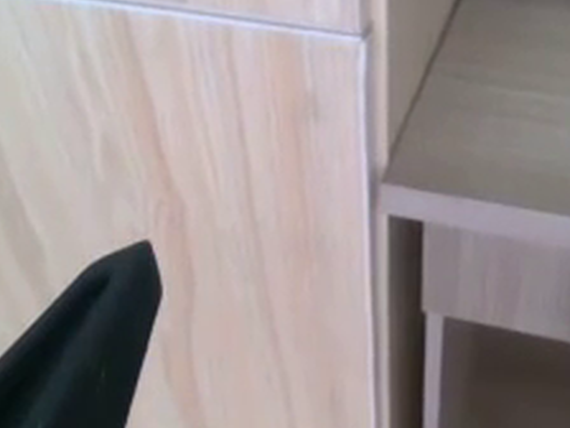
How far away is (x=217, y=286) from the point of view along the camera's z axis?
0.682 metres

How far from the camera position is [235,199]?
0.607 m

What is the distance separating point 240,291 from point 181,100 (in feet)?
0.584

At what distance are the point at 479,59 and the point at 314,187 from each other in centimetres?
16.9

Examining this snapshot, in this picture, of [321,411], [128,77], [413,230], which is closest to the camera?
[128,77]

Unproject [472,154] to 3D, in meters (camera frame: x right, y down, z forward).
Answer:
(0.127, -0.038, 0.556)

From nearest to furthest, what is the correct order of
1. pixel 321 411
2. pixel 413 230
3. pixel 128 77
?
pixel 128 77
pixel 413 230
pixel 321 411

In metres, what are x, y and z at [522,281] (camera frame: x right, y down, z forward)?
(0.166, 0.048, 0.561)

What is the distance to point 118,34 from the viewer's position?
1.803 feet

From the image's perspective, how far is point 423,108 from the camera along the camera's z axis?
595 millimetres

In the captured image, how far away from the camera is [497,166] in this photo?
0.546 meters

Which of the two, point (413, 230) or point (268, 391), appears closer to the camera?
point (413, 230)

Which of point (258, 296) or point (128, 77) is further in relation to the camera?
point (258, 296)

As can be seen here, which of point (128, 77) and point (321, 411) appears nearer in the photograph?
point (128, 77)

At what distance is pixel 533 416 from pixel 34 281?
1.908 ft

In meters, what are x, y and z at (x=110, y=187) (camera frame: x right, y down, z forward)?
(-0.126, -0.016, 0.650)

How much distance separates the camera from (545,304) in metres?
0.568

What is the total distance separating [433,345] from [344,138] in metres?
0.221

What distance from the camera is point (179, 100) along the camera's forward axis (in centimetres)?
56.6

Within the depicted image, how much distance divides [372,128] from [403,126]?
1.99 inches

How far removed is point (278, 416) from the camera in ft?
2.556

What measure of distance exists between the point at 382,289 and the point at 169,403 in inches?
12.50

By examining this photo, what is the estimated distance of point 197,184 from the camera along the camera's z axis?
0.612 metres
